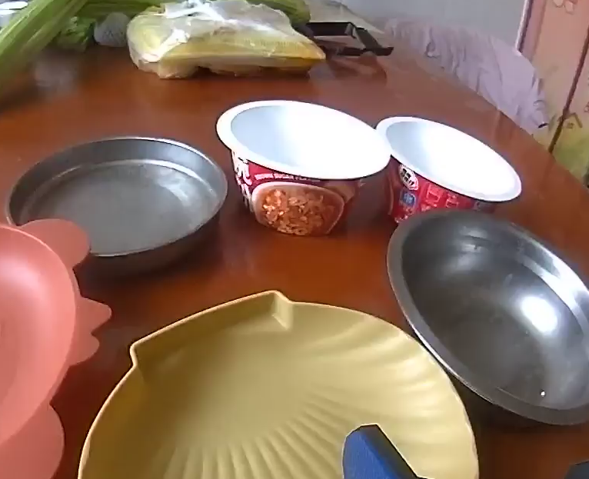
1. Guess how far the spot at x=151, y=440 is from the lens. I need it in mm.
The distance between the lens and the spot at x=151, y=440 is 166 mm.
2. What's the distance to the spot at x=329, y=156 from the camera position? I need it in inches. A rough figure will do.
The distance between the lens and the spot at x=329, y=156 is 14 in.
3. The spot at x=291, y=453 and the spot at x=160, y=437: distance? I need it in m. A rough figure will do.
The real-world distance between the spot at x=291, y=453 and the spot at x=160, y=437 is approximately 0.05 m.
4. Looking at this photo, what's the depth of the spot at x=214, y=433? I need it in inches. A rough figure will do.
Looking through the camera, the spot at x=214, y=433 is about 7 in away.
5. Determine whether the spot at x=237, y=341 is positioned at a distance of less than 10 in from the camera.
yep
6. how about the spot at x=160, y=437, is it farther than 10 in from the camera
nope
